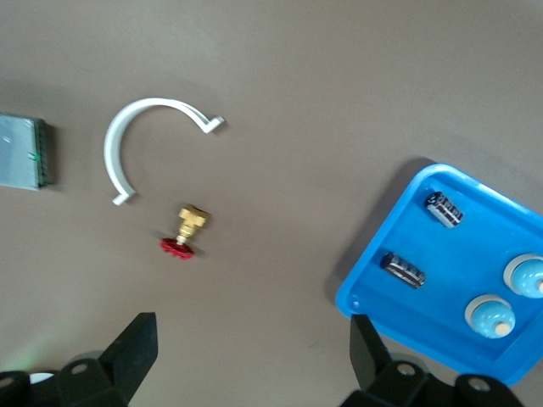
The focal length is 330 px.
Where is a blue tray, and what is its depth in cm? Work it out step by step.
Pixel: (441, 281)
Endpoints: (424, 355), (505, 197)
Apparent span = √((505 − 424)² + (355 − 197)²) = 178 px
Real span ≈ 26.4 cm
Distance from the camera = focal length × real span / apparent span = 330 × 26.4 / 178 = 48.9 cm
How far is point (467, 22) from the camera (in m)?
0.408
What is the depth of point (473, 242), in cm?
48.7
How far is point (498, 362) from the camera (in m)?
0.534
